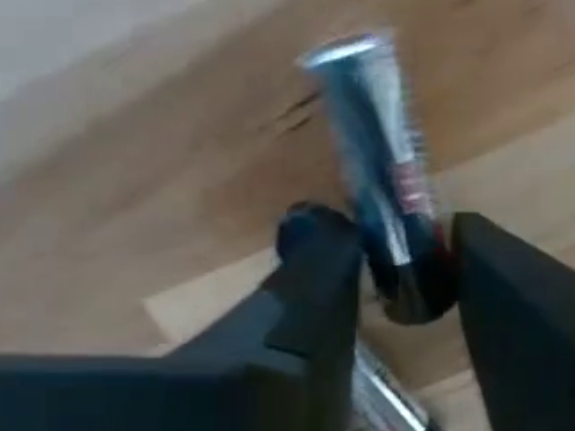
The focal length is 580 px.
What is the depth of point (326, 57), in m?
0.09
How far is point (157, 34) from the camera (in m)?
0.09
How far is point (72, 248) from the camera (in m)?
0.10
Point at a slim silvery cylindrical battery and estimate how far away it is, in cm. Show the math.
Position in the image: (355, 68)
Endpoints: (342, 39), (435, 318)
Size in the image = sqrt((435 - 342)**2 + (318 - 39)**2) = 294 px
Physical size ~ 4.9 cm
Distance from the camera = focal length * physical size / size in the image = 580 * 4.9 / 294 = 9.7 cm
